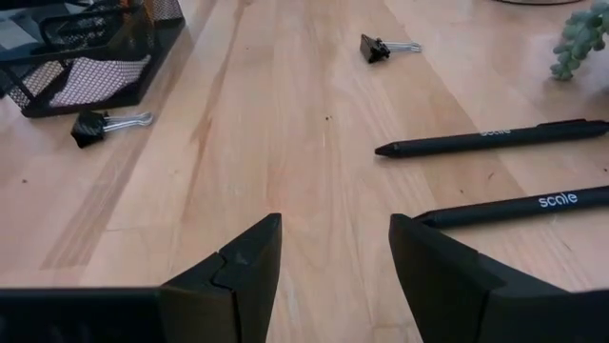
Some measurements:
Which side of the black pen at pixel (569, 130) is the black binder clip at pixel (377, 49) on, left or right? Left
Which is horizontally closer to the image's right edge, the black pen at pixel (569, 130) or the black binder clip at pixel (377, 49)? The black pen
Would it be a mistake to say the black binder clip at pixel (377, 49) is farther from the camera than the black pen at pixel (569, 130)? No
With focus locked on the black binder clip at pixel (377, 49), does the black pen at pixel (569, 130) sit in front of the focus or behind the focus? In front of the focus
